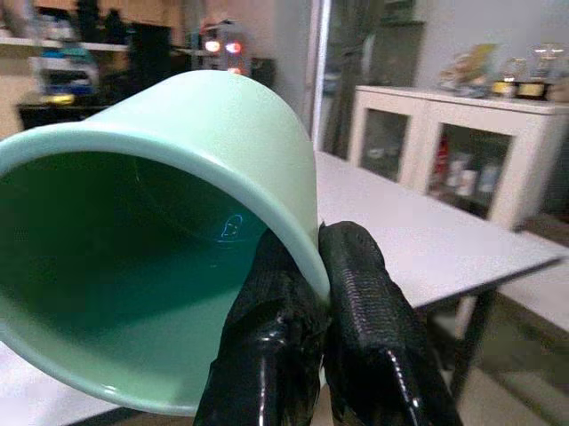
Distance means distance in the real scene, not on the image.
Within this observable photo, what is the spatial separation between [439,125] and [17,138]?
1.13m

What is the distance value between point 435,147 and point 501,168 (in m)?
0.19

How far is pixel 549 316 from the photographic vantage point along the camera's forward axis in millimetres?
830

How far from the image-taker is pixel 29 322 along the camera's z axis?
7.8 cm

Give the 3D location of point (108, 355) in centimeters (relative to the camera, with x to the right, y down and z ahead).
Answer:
(-4.4, 3.7, 9.0)

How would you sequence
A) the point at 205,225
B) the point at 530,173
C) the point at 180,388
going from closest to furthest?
the point at 180,388, the point at 205,225, the point at 530,173

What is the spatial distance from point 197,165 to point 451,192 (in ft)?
3.78

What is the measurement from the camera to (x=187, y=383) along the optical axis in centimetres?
8.8

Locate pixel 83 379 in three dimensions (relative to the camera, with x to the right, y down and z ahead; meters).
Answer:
(-0.045, 0.038, 0.081)

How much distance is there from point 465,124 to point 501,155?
125 millimetres

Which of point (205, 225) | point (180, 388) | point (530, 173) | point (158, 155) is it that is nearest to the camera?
point (158, 155)

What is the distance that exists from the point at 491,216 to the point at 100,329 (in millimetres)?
1036

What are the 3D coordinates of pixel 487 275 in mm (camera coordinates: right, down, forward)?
(253, 83, 448)

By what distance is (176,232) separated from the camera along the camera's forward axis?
14.0 centimetres

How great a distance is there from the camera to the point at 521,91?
1.06 metres

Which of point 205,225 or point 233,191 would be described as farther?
point 205,225

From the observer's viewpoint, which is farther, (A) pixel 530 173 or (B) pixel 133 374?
(A) pixel 530 173

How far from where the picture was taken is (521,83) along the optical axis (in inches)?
41.85

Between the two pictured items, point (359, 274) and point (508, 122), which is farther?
point (508, 122)

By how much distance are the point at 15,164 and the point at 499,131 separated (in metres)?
1.04

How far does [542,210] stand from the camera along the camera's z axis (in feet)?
2.95

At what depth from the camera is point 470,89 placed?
994 mm

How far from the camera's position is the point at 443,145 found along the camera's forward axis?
106.7 cm
